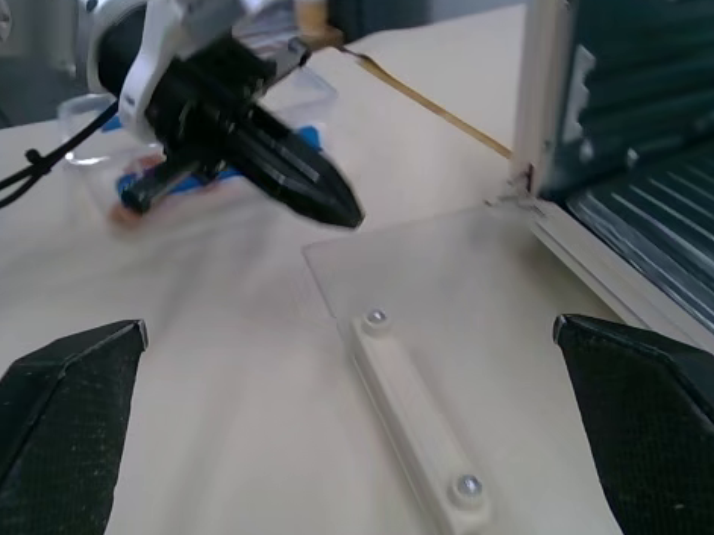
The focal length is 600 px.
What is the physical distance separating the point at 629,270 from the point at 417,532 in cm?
16.7

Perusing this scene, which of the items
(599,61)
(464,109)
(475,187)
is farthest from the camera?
(464,109)

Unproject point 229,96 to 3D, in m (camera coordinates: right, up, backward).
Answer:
(-0.058, 0.078, -0.272)

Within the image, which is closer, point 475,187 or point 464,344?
point 464,344

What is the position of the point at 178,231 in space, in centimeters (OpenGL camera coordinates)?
(-13.0, 2.7, -43.1)

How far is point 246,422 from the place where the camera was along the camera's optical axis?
29.1 cm

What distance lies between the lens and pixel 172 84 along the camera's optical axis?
0.26m

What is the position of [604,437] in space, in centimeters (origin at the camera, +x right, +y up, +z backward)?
(3.6, -2.5, -8.9)

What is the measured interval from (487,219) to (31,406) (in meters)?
0.37

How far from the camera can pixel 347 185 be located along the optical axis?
29.7 centimetres

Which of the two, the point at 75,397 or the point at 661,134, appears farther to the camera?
the point at 661,134

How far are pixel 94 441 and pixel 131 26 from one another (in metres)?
0.25

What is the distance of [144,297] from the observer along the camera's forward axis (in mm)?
375

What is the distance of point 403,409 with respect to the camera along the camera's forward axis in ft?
0.89

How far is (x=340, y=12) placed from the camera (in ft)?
3.47

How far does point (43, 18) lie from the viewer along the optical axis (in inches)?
10.78

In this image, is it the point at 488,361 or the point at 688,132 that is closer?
the point at 488,361

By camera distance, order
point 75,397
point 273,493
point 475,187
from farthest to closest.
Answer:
point 475,187 > point 273,493 > point 75,397

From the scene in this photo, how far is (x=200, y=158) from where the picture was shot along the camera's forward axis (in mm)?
287

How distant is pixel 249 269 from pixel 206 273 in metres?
0.03

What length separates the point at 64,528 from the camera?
0.218 ft

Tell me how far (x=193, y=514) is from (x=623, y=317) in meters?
0.22

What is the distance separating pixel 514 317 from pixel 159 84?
215 millimetres
